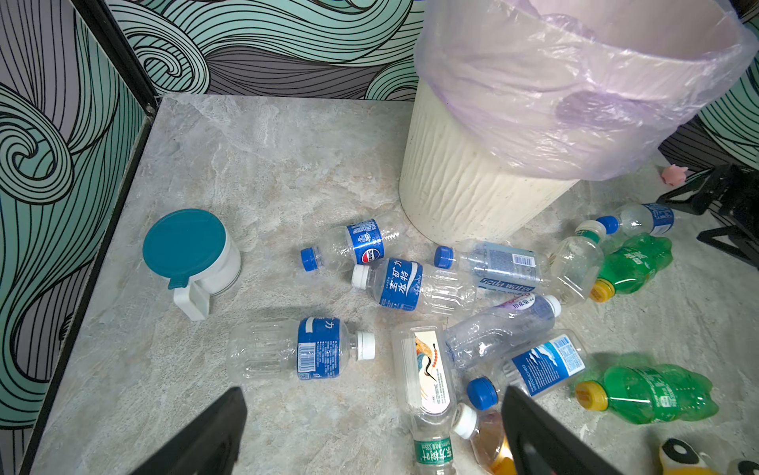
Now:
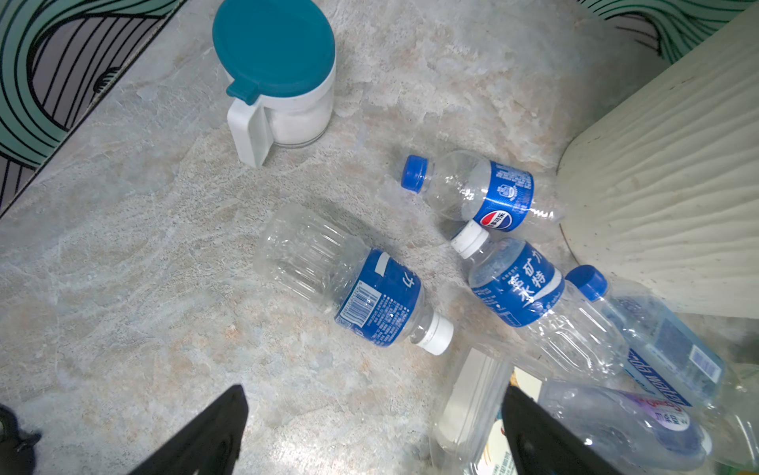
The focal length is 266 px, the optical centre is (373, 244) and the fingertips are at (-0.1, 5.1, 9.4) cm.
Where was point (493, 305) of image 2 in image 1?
[394, 305]
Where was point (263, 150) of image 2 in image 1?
[205, 304]
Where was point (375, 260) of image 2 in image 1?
[304, 325]
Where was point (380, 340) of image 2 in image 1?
[331, 370]
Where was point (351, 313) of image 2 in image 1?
[304, 366]
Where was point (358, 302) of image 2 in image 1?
[304, 356]
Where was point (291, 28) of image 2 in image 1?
[191, 230]
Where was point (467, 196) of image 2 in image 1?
[345, 253]
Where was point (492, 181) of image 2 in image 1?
[352, 237]
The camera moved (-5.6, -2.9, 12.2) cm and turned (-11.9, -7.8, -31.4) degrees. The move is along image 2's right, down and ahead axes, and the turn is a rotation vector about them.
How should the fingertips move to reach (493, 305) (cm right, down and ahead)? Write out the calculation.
Same point in image 1: (394, 305)
Lens distortion: small
Corrected for the turn = (394, 305) rotated by (11.9, 7.8, 31.4) degrees = (408, 263)
Disparity in x = 408 - 493 = -85 px
Pixels from centre = 408 - 373 = 35 px
Depth = (focal length * move right - pixels from centre * move ahead) / disparity = (266 * (-5.6) - 35 * 12.2) / (-85) = (-1489.6 - 427) / (-85) = -1916.6 / (-85) = 22.5 cm
Right of the camera ~ 10.2 cm
Down from the camera ~ 4.9 cm
Offset = (right, down, depth) - fingertips = (10.2, 4.9, 22.5) - (-0.1, 5.1, 9.4) = (10.3, -0.2, 13.1) cm
Would the fingertips close on that exact spot? no
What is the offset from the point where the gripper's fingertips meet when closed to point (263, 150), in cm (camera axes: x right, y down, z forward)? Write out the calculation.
Same point in image 1: (205, 304)
Lens distortion: small, but non-square pixels can throw off triangulation
Depth ~ 23.1 cm
Right of the camera ~ -9.6 cm
Down from the camera ~ -7.6 cm
Offset = (right, down, depth) - fingertips = (-9.6, -7.6, 23.1) - (-0.1, 5.1, 9.4) = (-9.5, -12.7, 13.7) cm
Would the fingertips close on that exact spot? no
